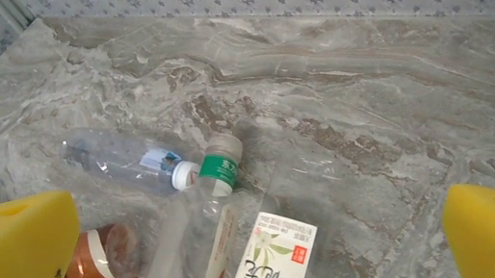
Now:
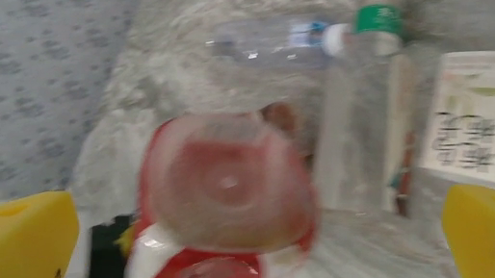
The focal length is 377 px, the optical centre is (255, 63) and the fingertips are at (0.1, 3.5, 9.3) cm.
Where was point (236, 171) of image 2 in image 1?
out of view
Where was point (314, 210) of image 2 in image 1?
out of view
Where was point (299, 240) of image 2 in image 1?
out of view
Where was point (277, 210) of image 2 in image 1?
out of view
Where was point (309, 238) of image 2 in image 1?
out of view
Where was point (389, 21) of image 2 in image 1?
[227, 172]
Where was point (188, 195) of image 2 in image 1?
out of view
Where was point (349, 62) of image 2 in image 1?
[189, 194]
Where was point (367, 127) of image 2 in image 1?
[191, 258]
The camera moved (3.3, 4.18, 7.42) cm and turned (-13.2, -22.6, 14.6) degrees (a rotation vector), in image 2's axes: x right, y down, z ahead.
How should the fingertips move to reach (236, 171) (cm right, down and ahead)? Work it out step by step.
Same point in image 1: out of view, so can't triangulate
Depth by eye ~ 14.8 cm
Right of the camera = (x - centre x) * depth / focal length = (236 - 255) * 14.8 / 377 = -0.7 cm
Down from the camera = (y - centre y) * depth / focal length = (171 - 63) * 14.8 / 377 = 4.2 cm
From the fingertips = (right, down, depth) - fingertips = (-0.7, 4.2, 14.8) - (0.1, 3.5, 9.3) = (-0.8, 0.7, 5.5) cm
Would the fingertips close on that exact spot? no
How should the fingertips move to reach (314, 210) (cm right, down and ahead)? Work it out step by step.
Same point in image 1: out of view, so can't triangulate
Depth by eye ~ 14.7 cm
Right of the camera = (x - centre x) * depth / focal length = (314 - 255) * 14.7 / 377 = 2.3 cm
Down from the camera = (y - centre y) * depth / focal length = (210 - 63) * 14.7 / 377 = 5.7 cm
From the fingertips = (right, down, depth) - fingertips = (2.3, 5.7, 14.7) - (0.1, 3.5, 9.3) = (2.2, 2.2, 5.4) cm
Would the fingertips close on that exact spot? no
